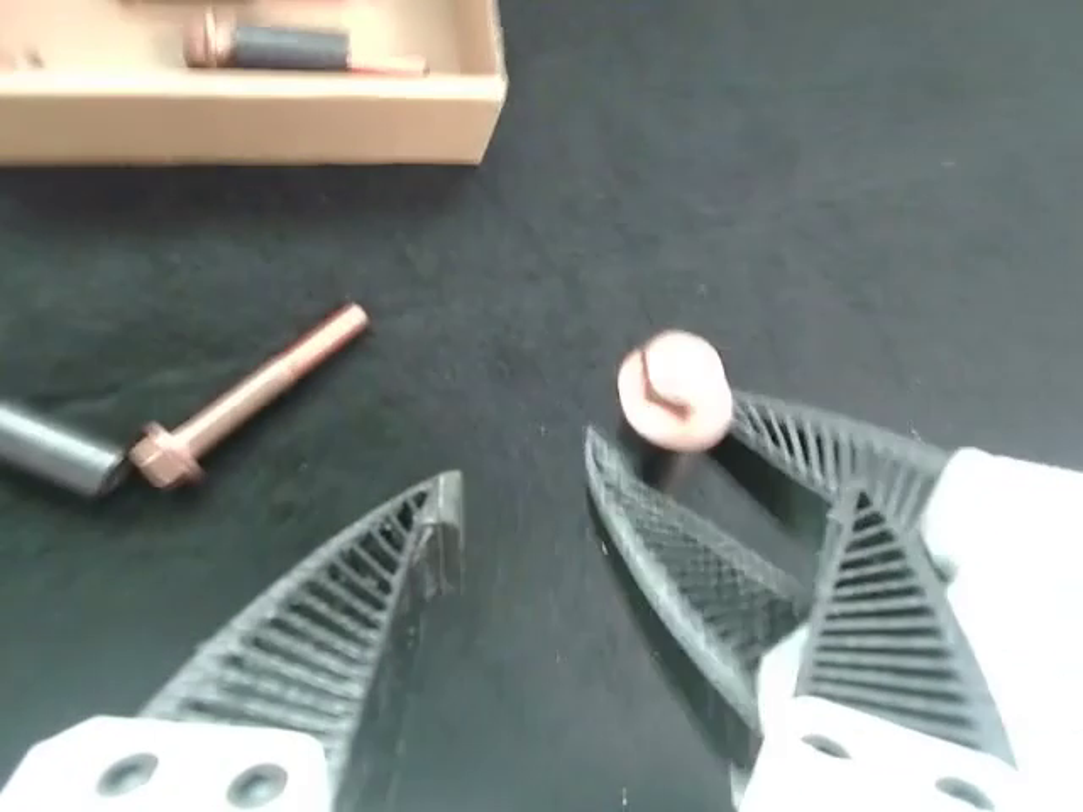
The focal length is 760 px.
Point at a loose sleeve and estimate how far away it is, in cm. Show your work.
Pixel: (60, 447)
Edge pixels: (45, 479), (67, 426)
Size in pixels = √((67 - 45)² + (479 - 426)²) = 57 px
True size ≈ 1.4 cm
Depth = focal length × true size / size in pixels = 760 × 1.4 / 57 = 18.7 cm
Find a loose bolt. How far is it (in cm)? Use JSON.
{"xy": [252, 398], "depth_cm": 20.2}
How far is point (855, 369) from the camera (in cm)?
24.1
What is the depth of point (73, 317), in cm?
20.3
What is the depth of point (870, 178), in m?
0.25
